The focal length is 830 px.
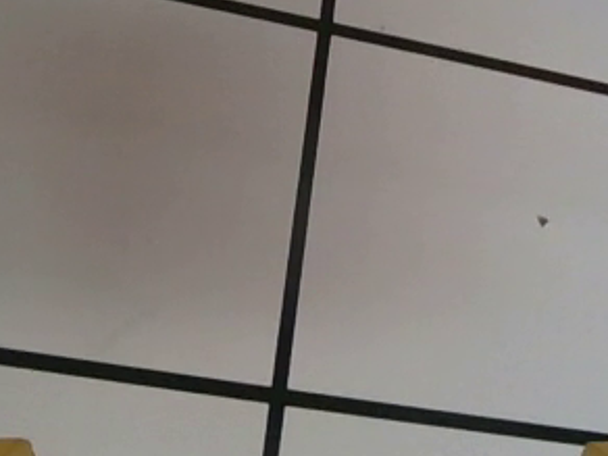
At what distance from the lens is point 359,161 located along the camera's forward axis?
22.0 cm

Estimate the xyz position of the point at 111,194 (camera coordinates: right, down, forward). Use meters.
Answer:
(-0.048, -0.008, 0.204)

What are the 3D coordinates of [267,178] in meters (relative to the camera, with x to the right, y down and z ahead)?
(-0.009, -0.013, 0.214)

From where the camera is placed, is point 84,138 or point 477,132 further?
point 477,132

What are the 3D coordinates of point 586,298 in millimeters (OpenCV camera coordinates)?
(77, 19, 226)

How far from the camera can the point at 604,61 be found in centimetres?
24.5

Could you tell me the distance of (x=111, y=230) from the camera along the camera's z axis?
0.202m

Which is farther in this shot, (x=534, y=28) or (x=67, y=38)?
(x=534, y=28)

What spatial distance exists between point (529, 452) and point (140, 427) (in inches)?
3.86

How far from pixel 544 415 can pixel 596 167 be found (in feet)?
0.236

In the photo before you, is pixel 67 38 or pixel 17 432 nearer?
pixel 17 432

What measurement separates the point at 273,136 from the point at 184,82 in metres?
0.027

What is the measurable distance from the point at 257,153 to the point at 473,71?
0.069 metres

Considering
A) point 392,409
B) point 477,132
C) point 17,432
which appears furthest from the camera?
point 477,132

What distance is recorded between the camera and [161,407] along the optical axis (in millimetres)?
196

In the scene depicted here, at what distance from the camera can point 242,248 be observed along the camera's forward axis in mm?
208

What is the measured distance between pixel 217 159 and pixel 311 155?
0.082 ft

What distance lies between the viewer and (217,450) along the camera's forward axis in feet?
0.645

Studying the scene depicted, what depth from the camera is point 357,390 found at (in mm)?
207

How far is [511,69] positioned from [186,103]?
95 mm

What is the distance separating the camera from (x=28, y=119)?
0.203 metres

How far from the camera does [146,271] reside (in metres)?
0.202

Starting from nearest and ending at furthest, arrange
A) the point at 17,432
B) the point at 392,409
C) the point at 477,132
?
the point at 17,432, the point at 392,409, the point at 477,132
